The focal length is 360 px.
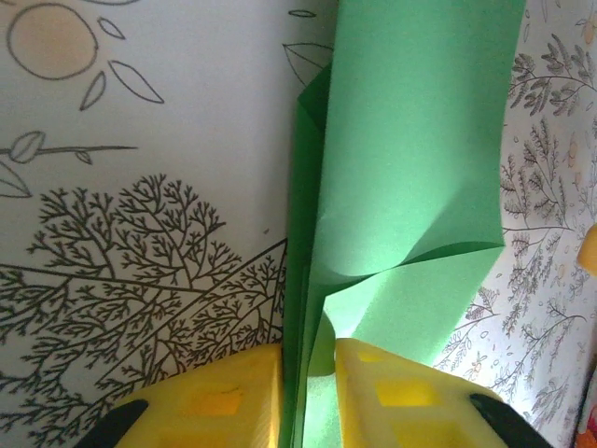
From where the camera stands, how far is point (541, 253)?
0.623ft

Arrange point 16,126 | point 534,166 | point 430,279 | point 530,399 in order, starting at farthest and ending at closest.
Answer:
point 530,399 → point 534,166 → point 430,279 → point 16,126

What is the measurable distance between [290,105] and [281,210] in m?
0.025

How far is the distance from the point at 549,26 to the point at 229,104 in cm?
16.5

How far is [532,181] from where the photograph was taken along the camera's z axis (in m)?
0.172

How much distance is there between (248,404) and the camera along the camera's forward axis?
6.8 centimetres

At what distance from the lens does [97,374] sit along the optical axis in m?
0.069

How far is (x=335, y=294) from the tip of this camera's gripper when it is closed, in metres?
0.018

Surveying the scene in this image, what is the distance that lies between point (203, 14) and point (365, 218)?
6.3 cm

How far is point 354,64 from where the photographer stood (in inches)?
3.64

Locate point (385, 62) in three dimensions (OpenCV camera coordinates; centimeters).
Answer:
(2.3, -4.4, 9.9)

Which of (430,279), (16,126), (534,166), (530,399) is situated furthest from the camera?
(530,399)

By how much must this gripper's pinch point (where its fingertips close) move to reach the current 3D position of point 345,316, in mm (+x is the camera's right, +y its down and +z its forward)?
(11, -8, 9)

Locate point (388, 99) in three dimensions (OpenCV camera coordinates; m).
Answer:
(0.024, -0.035, 0.102)

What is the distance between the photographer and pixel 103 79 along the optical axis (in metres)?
0.064

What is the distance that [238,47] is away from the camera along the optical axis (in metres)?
0.077

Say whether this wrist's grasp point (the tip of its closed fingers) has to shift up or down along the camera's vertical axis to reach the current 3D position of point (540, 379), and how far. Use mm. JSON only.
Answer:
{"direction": "down", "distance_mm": 58}

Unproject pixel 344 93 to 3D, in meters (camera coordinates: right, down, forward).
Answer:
(0.011, -0.033, 0.092)

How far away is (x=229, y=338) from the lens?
8.6 cm

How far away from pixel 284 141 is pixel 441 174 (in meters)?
0.063

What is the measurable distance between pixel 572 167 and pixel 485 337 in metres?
0.113

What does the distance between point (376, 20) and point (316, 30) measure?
0.017 metres

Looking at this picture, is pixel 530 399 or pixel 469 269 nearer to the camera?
pixel 469 269

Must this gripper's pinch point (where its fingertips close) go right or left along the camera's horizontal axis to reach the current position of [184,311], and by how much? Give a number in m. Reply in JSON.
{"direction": "left", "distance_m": 0.027}

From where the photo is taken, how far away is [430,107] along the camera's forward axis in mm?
114

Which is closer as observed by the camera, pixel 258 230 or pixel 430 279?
pixel 258 230

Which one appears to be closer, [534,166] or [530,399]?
[534,166]
